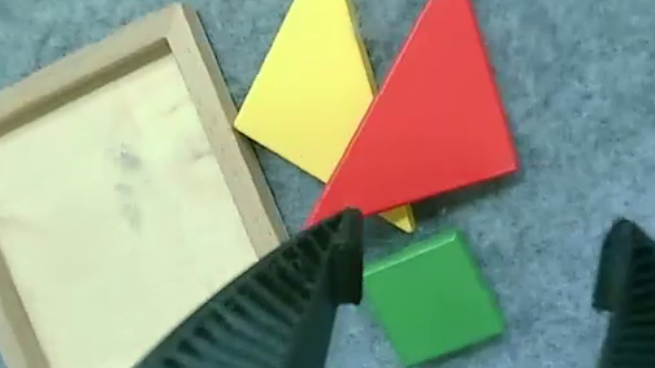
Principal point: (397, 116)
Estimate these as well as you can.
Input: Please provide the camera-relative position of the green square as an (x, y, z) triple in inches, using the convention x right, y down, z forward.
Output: (0.4, 2.2, 7.1)
